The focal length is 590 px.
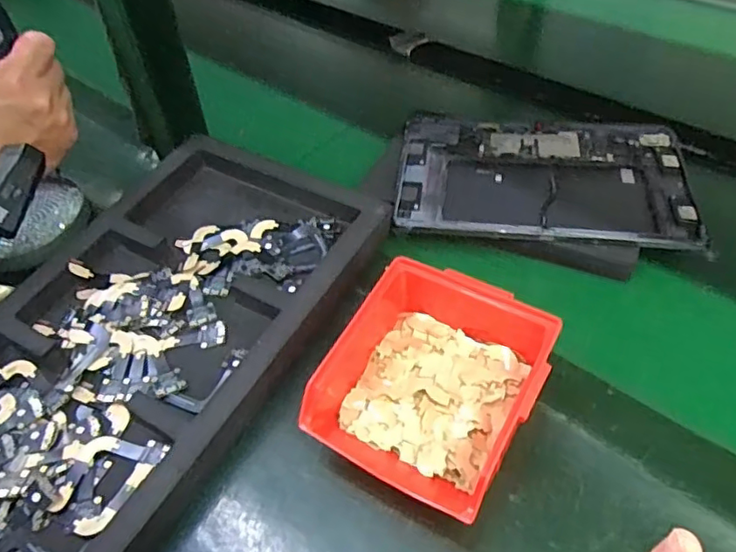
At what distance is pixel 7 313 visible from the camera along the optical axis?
44.9 centimetres

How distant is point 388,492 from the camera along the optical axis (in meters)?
0.369

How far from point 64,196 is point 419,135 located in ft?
1.145

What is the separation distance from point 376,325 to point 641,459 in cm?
19.0

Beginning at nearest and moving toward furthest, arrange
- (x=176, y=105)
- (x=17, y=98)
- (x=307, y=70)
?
1. (x=17, y=98)
2. (x=176, y=105)
3. (x=307, y=70)

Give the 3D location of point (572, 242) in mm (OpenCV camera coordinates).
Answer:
(166, -27, 478)

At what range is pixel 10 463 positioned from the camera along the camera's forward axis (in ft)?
1.265

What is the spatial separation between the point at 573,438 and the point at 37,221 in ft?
1.625

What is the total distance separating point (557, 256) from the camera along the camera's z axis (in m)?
0.481

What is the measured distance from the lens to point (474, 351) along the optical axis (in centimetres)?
41.4

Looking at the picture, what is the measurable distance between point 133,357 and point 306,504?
16.9cm

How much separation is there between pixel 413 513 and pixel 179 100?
40.2cm

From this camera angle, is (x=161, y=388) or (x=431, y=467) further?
(x=161, y=388)

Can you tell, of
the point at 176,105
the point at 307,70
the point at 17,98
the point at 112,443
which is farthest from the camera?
the point at 307,70

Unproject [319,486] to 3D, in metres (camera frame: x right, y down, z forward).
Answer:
(-0.032, 0.136, 0.381)

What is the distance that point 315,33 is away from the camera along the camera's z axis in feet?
2.706

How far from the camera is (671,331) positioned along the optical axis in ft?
1.500

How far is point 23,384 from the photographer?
1.400ft

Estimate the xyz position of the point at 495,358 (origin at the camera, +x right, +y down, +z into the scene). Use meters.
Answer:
(0.089, 0.058, 0.411)

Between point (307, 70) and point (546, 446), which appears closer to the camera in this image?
point (546, 446)

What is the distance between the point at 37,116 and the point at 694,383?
0.539 metres

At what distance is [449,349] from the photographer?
16.30 inches

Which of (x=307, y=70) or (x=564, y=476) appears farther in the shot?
(x=307, y=70)
